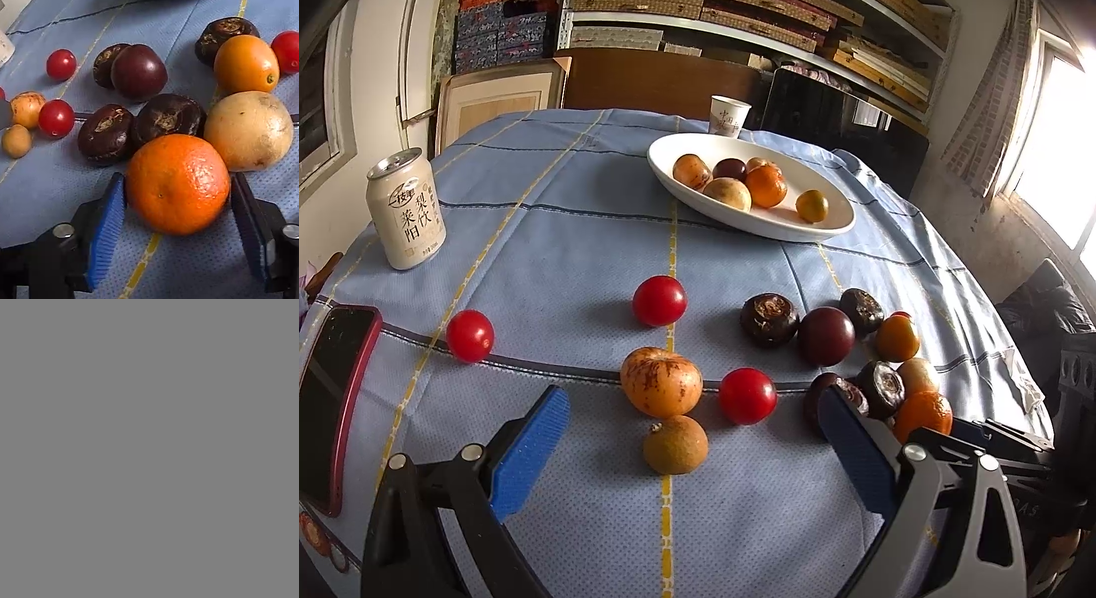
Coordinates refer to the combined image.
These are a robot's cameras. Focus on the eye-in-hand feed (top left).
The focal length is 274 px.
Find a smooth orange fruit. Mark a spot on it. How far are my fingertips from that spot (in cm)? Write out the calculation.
Where the fingertips would meet: at (182, 185), depth ≈ 12.9 cm
Smooth orange fruit: at (246, 64), depth ≈ 13.9 cm
Ahead = object depth - fingertip depth = 13.9 - 12.9 = 1.0 cm
Right of the fingertips ≈ 3.4 cm
Down from the fingertips ≈ -6.1 cm
Straight-line distance = √(ahead² + right² + down²) = √(1.0² + 3.4² + (-6.1)²) = 7.1 cm
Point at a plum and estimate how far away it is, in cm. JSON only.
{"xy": [139, 73], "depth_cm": 17.5}
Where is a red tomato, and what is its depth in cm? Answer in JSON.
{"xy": [290, 52], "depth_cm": 15.0}
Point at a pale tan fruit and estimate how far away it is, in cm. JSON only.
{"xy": [248, 130], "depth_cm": 11.9}
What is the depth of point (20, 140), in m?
0.197
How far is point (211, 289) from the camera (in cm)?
9.8
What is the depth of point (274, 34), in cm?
19.0
